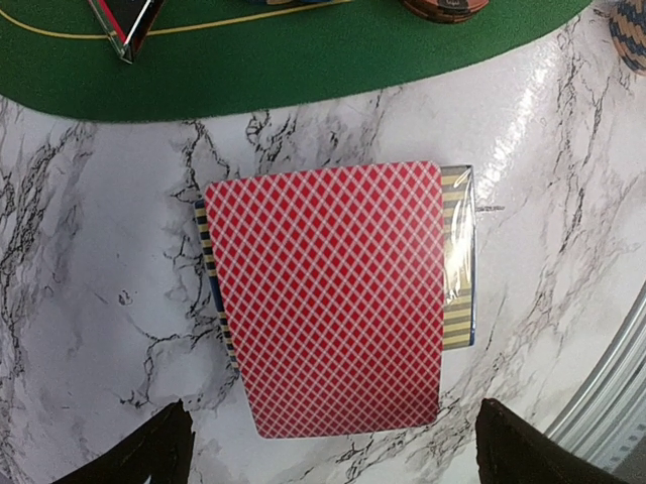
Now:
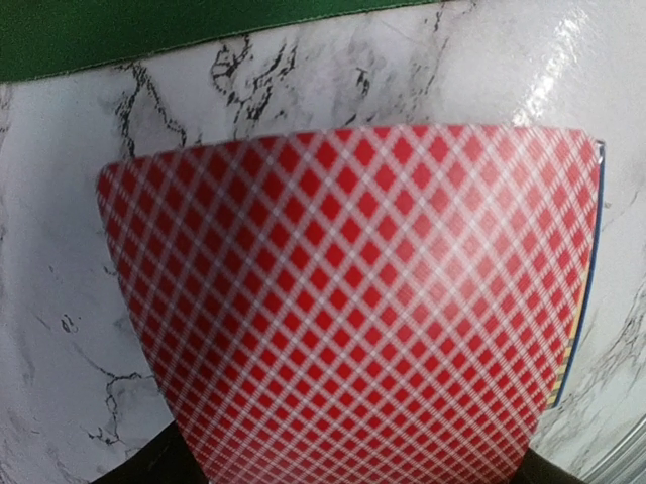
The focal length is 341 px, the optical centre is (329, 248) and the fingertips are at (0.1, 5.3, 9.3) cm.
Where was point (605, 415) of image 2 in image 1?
[540, 378]
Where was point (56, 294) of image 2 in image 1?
[118, 275]
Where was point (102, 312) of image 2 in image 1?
[156, 286]
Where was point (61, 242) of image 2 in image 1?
[129, 235]
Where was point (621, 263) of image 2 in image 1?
[521, 248]
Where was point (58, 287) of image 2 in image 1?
[121, 269]
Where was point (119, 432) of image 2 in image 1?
[150, 392]
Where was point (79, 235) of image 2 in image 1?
[146, 230]
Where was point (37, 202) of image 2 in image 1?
[114, 206]
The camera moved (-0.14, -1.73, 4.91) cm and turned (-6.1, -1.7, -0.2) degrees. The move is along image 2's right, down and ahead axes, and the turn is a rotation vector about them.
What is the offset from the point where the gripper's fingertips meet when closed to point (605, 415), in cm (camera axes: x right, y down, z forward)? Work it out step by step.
Match in image 1: (540, 378)
Lens distortion: too large to triangulate
Depth ~ 9.7 cm
Right of the camera ~ 11.5 cm
Down from the camera ~ 6.9 cm
Offset = (right, down, depth) - fingertips = (11.5, 6.9, 9.7) - (0.1, 5.3, 9.3) = (11.4, 1.6, 0.4) cm
Between the fingers? no
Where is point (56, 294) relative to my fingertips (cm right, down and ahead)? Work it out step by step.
Match in image 1: (118, 275)
Lens distortion: too large to triangulate
Depth ~ 8.4 cm
Right of the camera ~ -8.7 cm
Down from the camera ~ 1.5 cm
Offset = (right, down, depth) - fingertips = (-8.7, 1.5, 8.4) - (0.1, 5.3, 9.3) = (-8.8, -3.8, -0.9) cm
Between the fingers? no
